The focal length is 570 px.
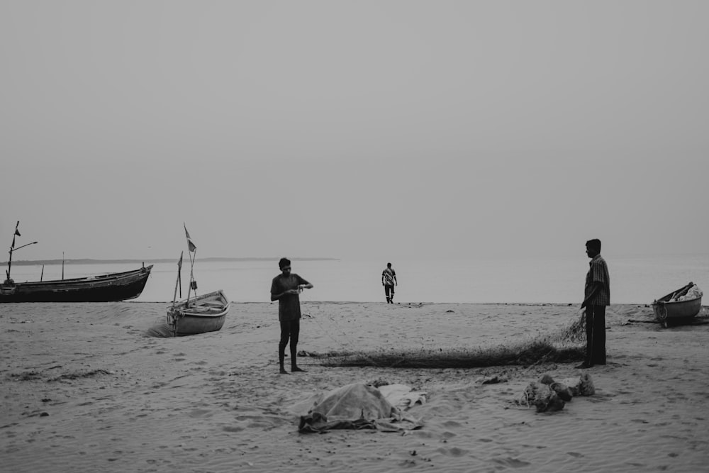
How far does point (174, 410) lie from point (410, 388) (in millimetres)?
3153

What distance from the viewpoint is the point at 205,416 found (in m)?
6.89

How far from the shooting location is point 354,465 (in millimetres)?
5211

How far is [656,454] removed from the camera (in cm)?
512

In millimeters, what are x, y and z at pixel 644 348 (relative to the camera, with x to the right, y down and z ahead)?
(5373, 2073, 10492)

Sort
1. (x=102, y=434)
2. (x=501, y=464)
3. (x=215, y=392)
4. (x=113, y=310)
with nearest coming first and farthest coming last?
(x=501, y=464) → (x=102, y=434) → (x=215, y=392) → (x=113, y=310)

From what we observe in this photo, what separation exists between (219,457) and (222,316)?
33.7ft

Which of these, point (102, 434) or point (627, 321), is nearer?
point (102, 434)

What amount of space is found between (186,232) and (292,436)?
985 centimetres

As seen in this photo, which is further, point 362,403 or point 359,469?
point 362,403

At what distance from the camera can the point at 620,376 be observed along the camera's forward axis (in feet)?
26.5

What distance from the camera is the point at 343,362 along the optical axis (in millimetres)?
10258

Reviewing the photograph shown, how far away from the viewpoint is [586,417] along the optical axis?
20.7 feet

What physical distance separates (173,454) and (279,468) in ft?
3.81

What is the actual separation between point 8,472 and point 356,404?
349 centimetres

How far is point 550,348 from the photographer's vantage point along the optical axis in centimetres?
971

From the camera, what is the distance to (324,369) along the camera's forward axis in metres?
9.84

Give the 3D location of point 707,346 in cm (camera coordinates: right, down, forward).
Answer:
(646, 201, 1039)

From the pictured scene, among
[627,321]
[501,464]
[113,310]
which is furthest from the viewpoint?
[113,310]

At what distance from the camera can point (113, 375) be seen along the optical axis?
31.4 ft

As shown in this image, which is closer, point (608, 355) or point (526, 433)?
point (526, 433)

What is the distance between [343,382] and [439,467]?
12.4 ft

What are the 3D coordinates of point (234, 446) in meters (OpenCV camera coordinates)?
(-1.23, 2.14, 5.79)
